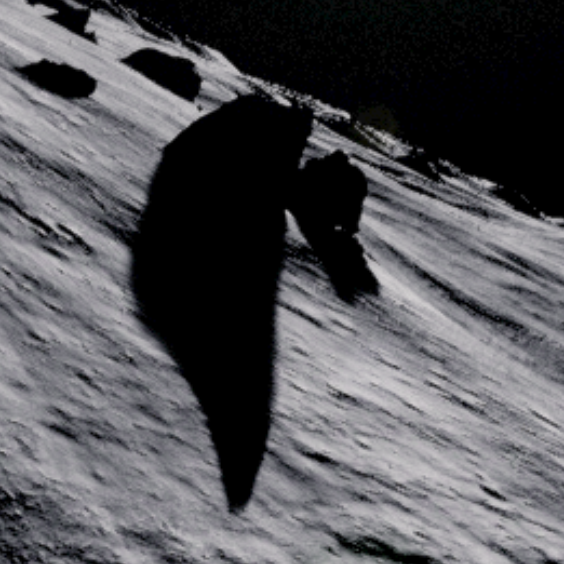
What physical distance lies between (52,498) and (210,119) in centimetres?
3368

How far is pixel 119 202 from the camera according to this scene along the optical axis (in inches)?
1026

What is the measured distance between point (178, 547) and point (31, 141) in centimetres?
1918

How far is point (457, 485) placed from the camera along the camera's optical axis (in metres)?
18.1

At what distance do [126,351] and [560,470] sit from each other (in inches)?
600

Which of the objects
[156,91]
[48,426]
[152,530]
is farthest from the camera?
[156,91]

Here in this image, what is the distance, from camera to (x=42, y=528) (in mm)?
10478

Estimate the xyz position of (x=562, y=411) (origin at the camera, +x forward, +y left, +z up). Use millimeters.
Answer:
(32134, -13554, -6189)

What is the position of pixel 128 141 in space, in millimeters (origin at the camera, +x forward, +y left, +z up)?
(36168, 7584, 7257)

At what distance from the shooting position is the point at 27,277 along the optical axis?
1681 centimetres

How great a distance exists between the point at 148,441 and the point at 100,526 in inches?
99.4

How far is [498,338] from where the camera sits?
76.3 metres

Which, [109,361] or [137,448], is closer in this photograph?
[137,448]

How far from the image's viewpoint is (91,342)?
618 inches

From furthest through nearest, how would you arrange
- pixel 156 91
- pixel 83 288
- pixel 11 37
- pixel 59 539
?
pixel 156 91 > pixel 11 37 > pixel 83 288 > pixel 59 539

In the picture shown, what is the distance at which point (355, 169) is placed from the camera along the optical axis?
52760 mm

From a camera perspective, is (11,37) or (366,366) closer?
(366,366)

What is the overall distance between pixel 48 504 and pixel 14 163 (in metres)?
14.9

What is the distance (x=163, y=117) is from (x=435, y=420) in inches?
1482

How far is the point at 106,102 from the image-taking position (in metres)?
44.4

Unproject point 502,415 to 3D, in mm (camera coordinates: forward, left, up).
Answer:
(25551, -8386, -5010)

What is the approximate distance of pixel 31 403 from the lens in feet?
42.0
